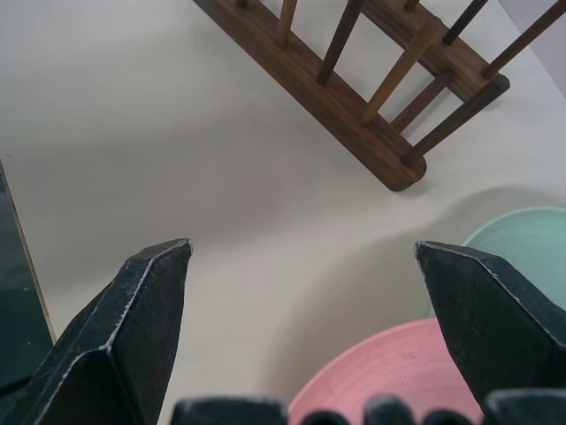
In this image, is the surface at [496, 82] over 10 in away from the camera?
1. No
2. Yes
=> 1.
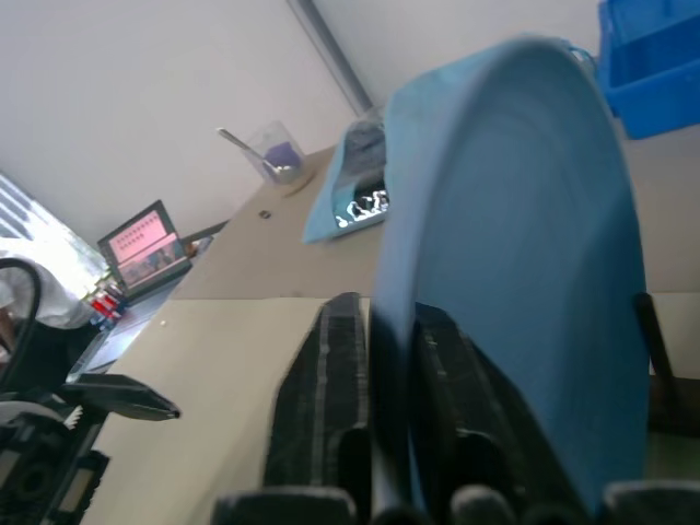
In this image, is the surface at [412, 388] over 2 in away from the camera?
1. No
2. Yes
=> 2.
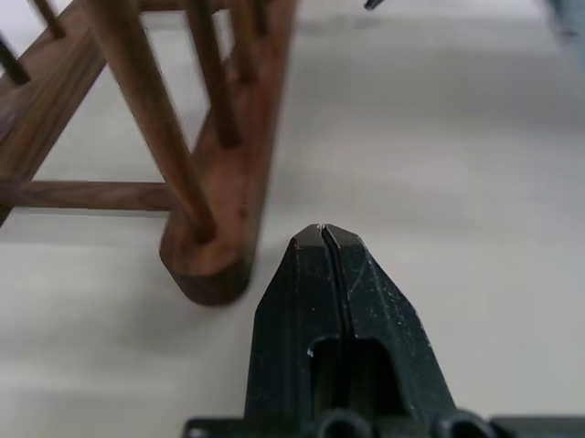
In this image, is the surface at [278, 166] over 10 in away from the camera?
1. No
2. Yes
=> 1.
